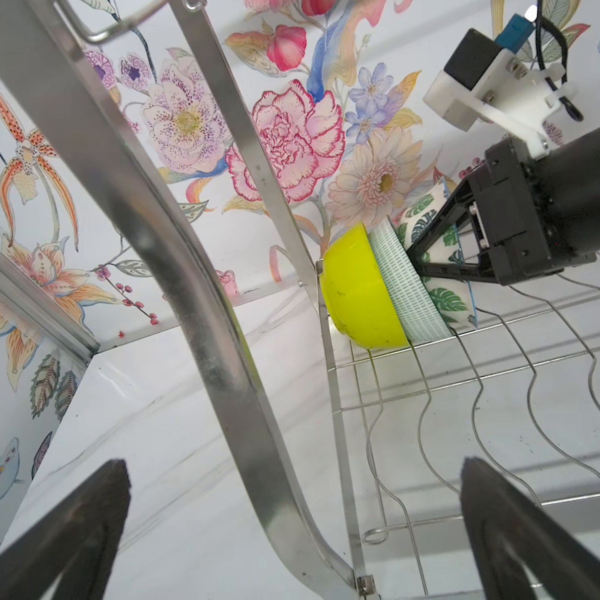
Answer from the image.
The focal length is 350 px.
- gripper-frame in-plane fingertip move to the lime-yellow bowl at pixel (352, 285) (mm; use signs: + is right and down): 47, 32
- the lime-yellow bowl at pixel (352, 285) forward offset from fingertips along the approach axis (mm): 176
